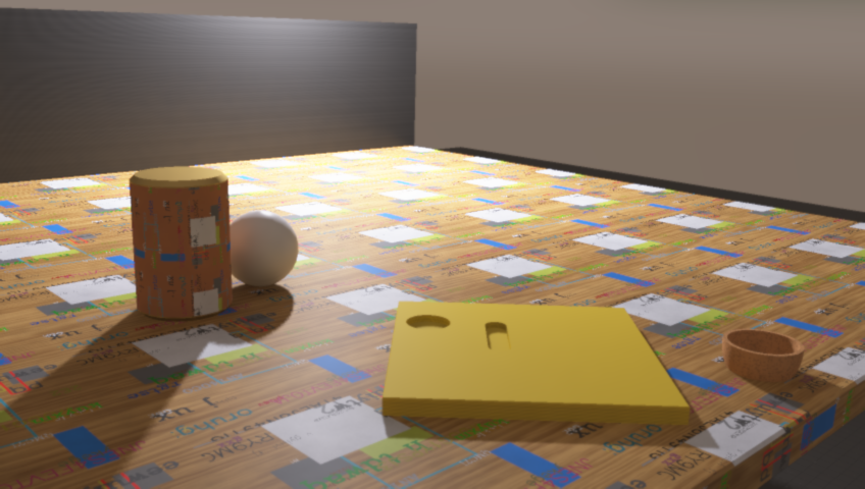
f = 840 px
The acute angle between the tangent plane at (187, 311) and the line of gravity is 0°.
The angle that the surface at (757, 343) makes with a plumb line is 10°.
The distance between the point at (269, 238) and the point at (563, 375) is 29.4 cm.
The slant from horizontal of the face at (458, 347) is 0°.
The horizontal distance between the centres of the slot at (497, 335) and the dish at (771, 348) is 18.3 cm.
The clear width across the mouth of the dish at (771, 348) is 4.7 cm.
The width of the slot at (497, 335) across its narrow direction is 1.6 cm.
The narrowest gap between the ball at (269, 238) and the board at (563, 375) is 11.2 cm.
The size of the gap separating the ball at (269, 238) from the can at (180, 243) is 1.3 cm.
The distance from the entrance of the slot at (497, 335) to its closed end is 0.5 cm.
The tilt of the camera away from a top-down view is 76°.
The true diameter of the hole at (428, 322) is 3.3 cm.
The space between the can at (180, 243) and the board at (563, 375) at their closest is 13.5 cm.
